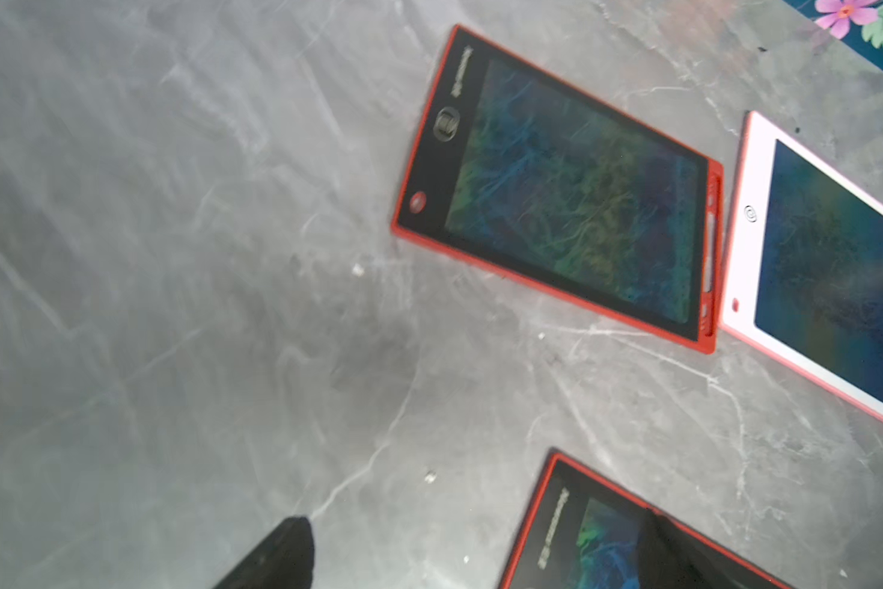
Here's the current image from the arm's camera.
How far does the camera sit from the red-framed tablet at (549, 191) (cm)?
26 cm.
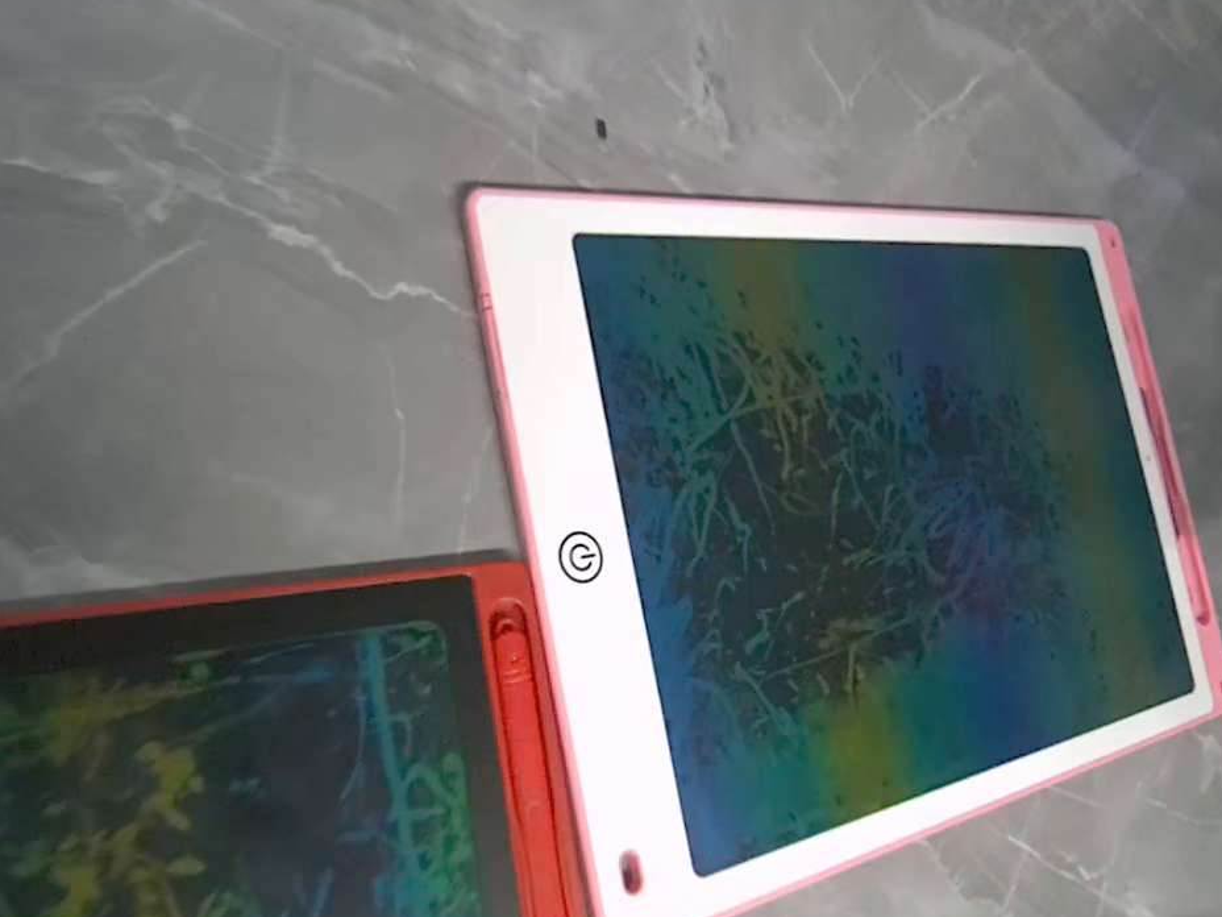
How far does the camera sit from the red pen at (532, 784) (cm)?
21 cm.
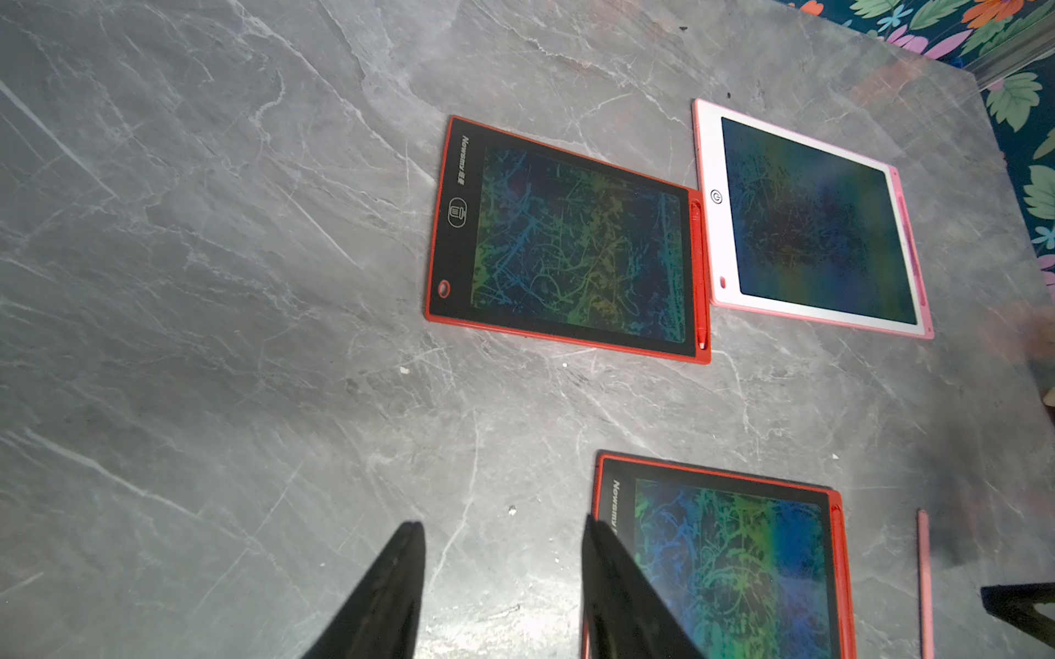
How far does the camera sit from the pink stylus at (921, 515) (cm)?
32 cm.
